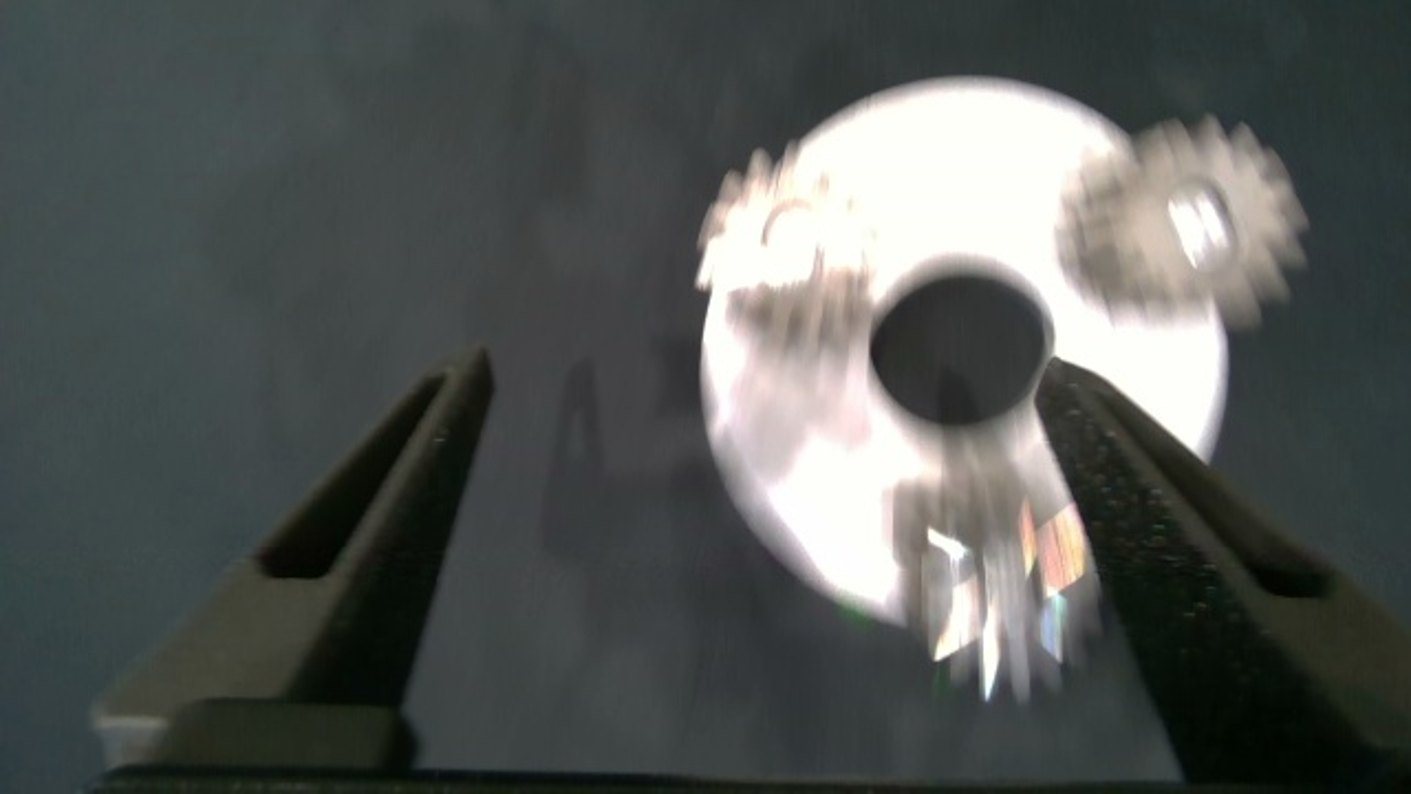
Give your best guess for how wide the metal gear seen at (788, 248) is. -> 4.9 centimeters
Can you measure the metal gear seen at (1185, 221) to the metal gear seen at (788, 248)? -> 9.1 centimeters
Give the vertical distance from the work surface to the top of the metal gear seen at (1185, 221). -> 3.5 centimeters
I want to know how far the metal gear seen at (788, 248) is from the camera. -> 18.9 centimeters
